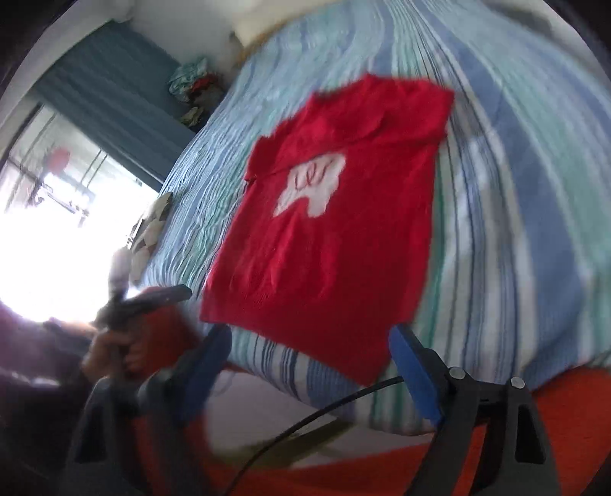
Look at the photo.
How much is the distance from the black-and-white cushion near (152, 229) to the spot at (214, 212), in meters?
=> 0.442 m
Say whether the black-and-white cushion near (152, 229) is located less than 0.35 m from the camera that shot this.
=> no
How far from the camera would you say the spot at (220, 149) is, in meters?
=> 0.724 m
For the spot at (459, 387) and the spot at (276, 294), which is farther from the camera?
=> the spot at (276, 294)
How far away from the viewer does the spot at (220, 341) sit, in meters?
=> 0.104 m
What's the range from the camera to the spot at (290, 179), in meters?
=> 0.373 m
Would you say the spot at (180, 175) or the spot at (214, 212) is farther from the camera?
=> the spot at (180, 175)
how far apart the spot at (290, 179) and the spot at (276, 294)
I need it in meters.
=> 0.201 m
